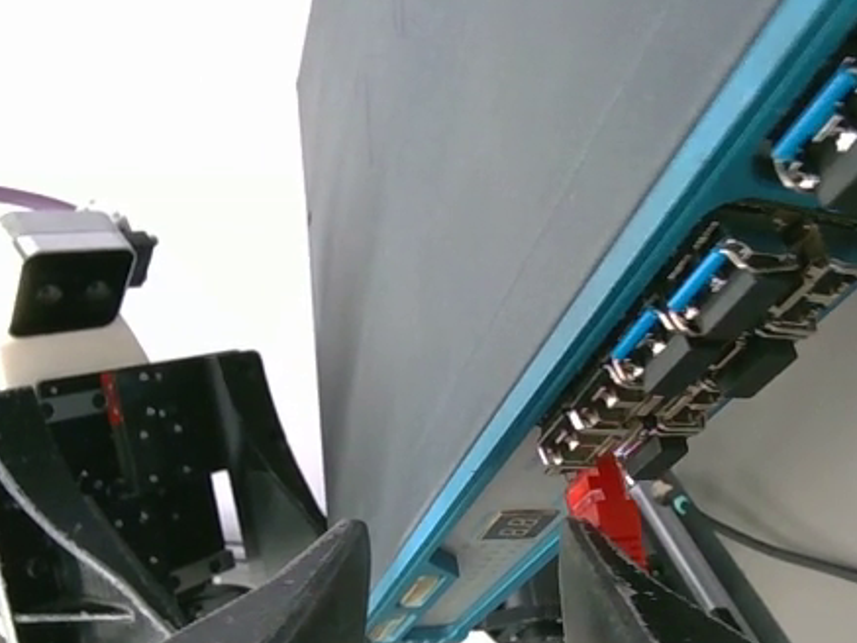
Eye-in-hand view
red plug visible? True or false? true
